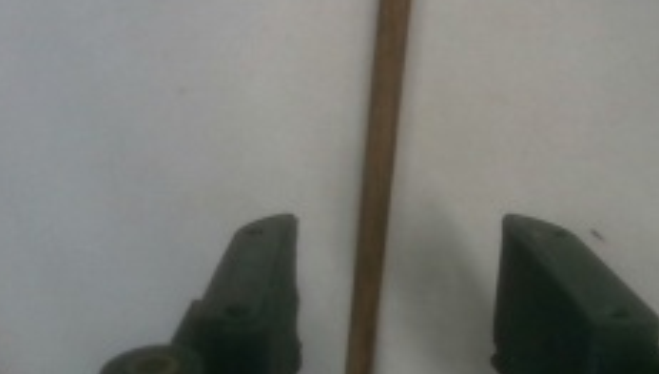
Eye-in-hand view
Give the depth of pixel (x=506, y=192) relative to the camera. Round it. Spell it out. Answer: Thirteen centimetres.
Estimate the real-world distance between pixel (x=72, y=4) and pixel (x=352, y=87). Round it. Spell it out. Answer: Six centimetres.
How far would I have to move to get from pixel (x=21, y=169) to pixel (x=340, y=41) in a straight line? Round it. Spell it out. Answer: Eight centimetres.
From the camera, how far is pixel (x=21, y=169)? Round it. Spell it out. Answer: Fourteen centimetres.
